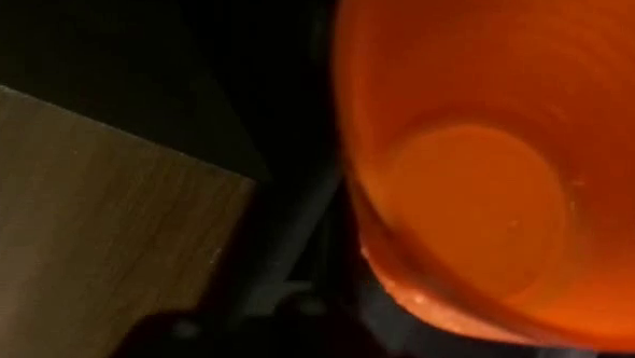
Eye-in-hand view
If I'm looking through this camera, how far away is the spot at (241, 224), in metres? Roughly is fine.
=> 0.78m
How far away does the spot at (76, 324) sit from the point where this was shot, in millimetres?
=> 777mm
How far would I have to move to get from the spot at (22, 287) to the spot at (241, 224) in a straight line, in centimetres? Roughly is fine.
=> 21cm
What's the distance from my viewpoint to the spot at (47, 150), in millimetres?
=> 675mm
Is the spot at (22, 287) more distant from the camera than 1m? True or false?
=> false
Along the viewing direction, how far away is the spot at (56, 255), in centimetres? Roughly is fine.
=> 73cm
